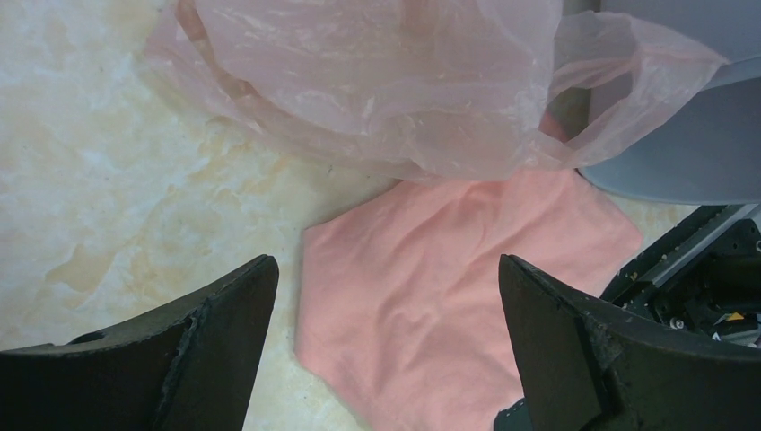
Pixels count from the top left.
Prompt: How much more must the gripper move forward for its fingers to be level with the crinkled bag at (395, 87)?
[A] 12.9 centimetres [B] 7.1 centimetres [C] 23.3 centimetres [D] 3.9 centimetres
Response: [A]

